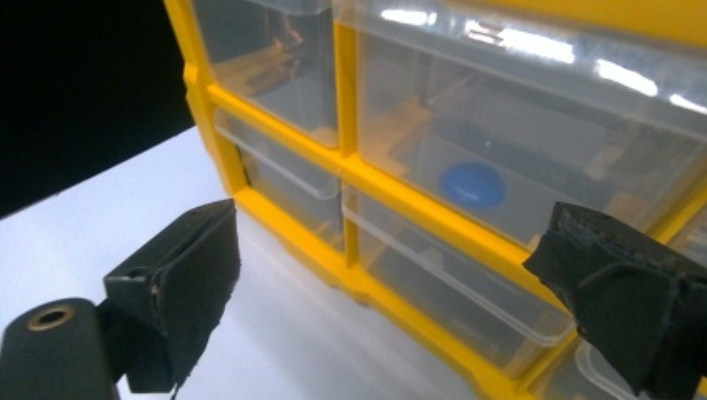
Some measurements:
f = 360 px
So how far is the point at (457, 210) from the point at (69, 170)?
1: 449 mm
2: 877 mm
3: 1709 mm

1

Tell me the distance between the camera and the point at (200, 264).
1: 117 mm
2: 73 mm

2

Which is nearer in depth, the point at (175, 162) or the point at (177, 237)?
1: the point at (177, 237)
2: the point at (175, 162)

1

